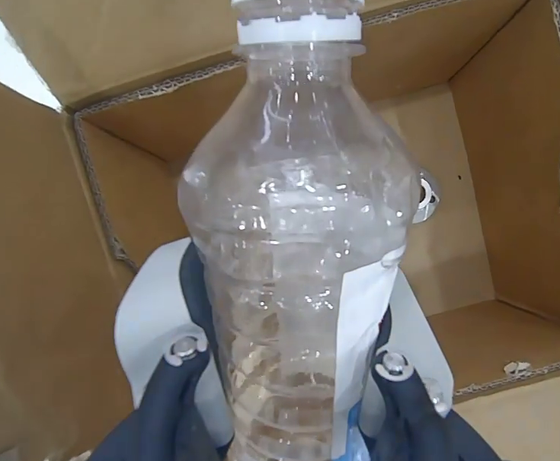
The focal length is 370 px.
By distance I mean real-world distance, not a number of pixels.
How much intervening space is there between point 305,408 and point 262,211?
2.38 inches

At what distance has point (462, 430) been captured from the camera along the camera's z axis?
7.5cm

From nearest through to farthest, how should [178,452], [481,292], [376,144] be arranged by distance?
[178,452] < [376,144] < [481,292]

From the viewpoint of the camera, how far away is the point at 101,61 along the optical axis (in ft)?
0.712

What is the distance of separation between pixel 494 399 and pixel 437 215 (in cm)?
19.6

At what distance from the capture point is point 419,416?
74 millimetres

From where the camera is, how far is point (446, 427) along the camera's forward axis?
2.94 inches

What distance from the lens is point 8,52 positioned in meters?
0.388

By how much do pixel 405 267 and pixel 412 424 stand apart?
1.007ft

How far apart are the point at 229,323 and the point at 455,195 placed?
0.330m

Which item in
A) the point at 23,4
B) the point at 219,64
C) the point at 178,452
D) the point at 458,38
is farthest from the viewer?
the point at 458,38

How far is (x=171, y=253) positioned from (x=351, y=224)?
0.210 feet

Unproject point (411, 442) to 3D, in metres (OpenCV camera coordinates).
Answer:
(0.027, 0.043, 0.069)

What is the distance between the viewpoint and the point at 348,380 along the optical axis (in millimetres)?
98

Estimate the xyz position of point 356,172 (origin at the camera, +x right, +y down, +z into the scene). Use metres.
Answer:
(0.017, -0.013, 0.084)

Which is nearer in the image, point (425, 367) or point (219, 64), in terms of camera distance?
point (425, 367)

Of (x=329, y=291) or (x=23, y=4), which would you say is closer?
(x=329, y=291)

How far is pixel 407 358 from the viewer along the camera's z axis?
9.3 centimetres

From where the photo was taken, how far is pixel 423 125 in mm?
369

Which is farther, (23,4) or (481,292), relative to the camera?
(481,292)

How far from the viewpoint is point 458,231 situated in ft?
1.181

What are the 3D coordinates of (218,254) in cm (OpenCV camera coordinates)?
(-1.5, 0.6, 9.3)

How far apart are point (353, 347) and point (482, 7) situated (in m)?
0.254
